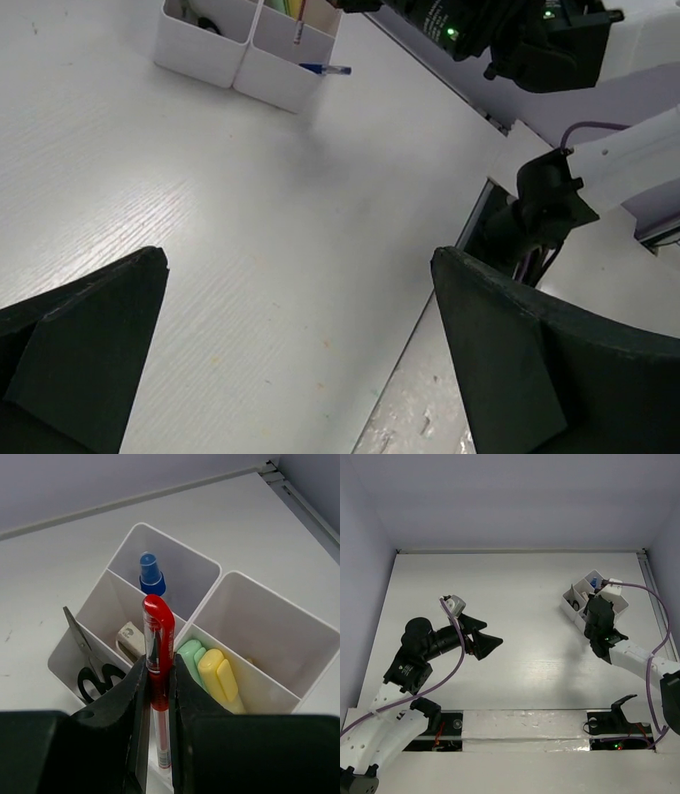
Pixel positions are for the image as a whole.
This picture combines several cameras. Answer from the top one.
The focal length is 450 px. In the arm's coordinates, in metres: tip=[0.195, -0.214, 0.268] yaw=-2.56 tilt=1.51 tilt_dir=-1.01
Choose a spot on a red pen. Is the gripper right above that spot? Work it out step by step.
Red pen: at (300, 17)
Spot straight below the gripper: (178, 407)
Error right in the image ≈ 0.053 m
Error up in the image ≈ 0.402 m
Image right, in the arm's axes = (cos(yaw), sin(yaw)) = (cos(-2.56), sin(-2.56)) = (-0.836, -0.549)
Image up, in the arm's axes = (-sin(yaw), cos(yaw)) = (0.549, -0.836)
Move = error right · image right + error up · image up = 0.053 · (-0.836, -0.549) + 0.402 · (0.549, -0.836) = (0.176, -0.365) m
Target = tip + move = (0.195, -0.214) + (0.176, -0.365) = (0.371, -0.579) m
Distance to move = √(0.176² + (-0.365)²) = 0.405 m
Lined up (within 0.02 m)? 0.405 ≥ 0.02, so no
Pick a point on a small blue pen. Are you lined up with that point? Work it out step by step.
Small blue pen: at (322, 71)
Spot straight below the gripper: (178, 407)
Error right in the image ≈ 0.089 m
Error up in the image ≈ 0.343 m
Image right, in the arm's axes = (cos(yaw), sin(yaw)) = (cos(-2.56), sin(-2.56)) = (-0.836, -0.549)
Image up, in the arm's axes = (-sin(yaw), cos(yaw)) = (0.549, -0.836)
Move = error right · image right + error up · image up = 0.089 · (-0.836, -0.549) + 0.343 · (0.549, -0.836) = (0.114, -0.336) m
Target = tip + move = (0.195, -0.214) + (0.114, -0.336) = (0.309, -0.550) m
Distance to move = √(0.114² + (-0.336)²) = 0.355 m
Lined up (within 0.02 m)? 0.355 ≥ 0.02, so no
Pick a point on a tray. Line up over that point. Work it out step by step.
Tray: at (220, 38)
Spot straight below the gripper: (178, 407)
Error right in the image ≈ -0.027 m, after correcting for the viewing angle (in raw pixels, the point is right of the landing spot)
Error up in the image ≈ 0.339 m
Image right, in the arm's axes = (cos(yaw), sin(yaw)) = (cos(-2.56), sin(-2.56)) = (-0.836, -0.549)
Image up, in the arm's axes = (-sin(yaw), cos(yaw)) = (0.549, -0.836)
Move = error right · image right + error up · image up = -0.027 · (-0.836, -0.549) + 0.339 · (0.549, -0.836) = (0.209, -0.269) m
Target = tip + move = (0.195, -0.214) + (0.209, -0.269) = (0.404, -0.483) m
Distance to move = √(0.209² + (-0.269)²) = 0.341 m
Lined up before the move (within 0.02 m)? 0.341 ≥ 0.02, so no
